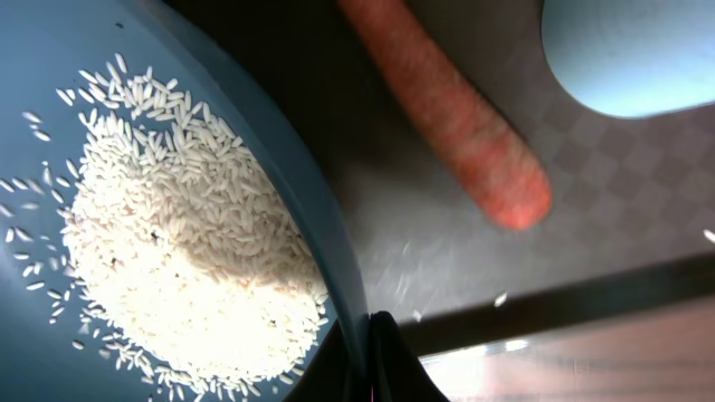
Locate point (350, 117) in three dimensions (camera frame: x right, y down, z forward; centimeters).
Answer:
(-0.5, -3.6, 15.7)

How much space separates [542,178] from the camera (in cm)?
13.2

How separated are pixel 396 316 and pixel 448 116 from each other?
0.098m

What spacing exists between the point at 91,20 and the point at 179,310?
96 mm

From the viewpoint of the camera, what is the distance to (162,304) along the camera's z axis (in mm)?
131

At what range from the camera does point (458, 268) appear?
6.53 inches

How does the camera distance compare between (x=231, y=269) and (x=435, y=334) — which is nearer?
(x=231, y=269)

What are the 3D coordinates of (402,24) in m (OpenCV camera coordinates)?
(0.015, -0.064, 0.130)

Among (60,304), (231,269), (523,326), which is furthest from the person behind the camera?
(523,326)

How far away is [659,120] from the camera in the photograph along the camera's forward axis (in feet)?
0.472

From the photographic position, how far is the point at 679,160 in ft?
0.480

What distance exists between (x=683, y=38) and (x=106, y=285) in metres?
0.194

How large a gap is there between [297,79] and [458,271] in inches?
4.39

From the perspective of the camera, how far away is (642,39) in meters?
0.098

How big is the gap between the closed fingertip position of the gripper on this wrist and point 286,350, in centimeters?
4.1

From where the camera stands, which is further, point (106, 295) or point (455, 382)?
point (455, 382)

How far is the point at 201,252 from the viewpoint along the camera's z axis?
0.121 m

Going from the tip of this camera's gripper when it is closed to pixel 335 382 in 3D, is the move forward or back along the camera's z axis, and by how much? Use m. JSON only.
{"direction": "back", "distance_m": 0.036}

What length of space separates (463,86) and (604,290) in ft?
0.369

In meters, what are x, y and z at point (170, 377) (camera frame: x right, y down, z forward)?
(-0.073, 0.068, 0.138)

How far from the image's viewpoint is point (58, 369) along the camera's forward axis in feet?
0.466

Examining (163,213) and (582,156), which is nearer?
(163,213)

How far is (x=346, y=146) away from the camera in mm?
160

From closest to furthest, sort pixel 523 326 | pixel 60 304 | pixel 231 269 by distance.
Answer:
pixel 231 269, pixel 60 304, pixel 523 326

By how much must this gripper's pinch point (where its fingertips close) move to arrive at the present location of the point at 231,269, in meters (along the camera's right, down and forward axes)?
(-0.042, -0.011, 0.025)

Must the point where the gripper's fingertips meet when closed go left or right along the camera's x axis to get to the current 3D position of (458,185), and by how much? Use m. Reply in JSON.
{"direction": "right", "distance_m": 0.043}

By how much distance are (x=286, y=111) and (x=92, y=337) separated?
121 millimetres
